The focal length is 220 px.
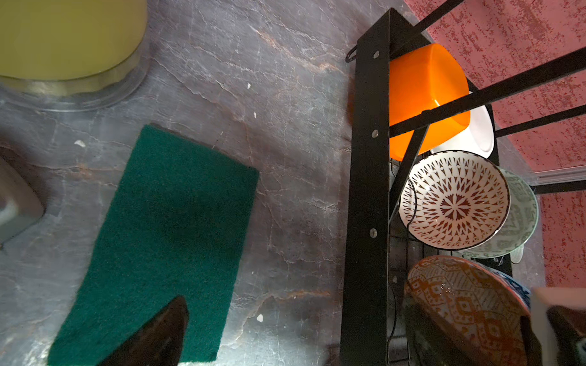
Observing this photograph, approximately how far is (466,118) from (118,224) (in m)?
0.33

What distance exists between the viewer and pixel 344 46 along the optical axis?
311 mm

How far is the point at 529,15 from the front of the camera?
39.6 centimetres

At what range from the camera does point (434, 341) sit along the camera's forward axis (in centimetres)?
7.3

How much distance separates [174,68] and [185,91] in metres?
0.02

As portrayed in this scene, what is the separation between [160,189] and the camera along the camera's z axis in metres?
0.17

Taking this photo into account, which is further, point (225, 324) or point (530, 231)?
point (530, 231)

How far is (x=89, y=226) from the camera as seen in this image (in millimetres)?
149

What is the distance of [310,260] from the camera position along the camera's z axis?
23.1 cm

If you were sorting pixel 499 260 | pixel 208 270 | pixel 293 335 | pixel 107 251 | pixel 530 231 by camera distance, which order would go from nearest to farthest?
pixel 107 251
pixel 208 270
pixel 293 335
pixel 530 231
pixel 499 260

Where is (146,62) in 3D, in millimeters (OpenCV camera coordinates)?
(-115, -88, 171)

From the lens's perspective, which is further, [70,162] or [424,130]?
[424,130]

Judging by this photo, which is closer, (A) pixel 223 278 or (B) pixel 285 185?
(A) pixel 223 278

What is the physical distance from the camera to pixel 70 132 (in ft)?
0.50

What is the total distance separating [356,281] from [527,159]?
0.85 meters

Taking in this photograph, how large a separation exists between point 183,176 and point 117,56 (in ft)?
0.27

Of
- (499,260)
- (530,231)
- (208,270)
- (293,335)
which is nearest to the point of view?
(208,270)

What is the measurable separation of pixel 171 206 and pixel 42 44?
0.348 ft

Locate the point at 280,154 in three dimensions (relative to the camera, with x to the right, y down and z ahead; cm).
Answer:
(-1.4, -2.8, 23.2)

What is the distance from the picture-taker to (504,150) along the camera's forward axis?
570 millimetres

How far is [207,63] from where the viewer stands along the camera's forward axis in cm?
20.7

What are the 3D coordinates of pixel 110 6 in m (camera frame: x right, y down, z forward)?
(-0.107, -0.097, 0.127)

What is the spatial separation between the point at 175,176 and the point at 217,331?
120 millimetres
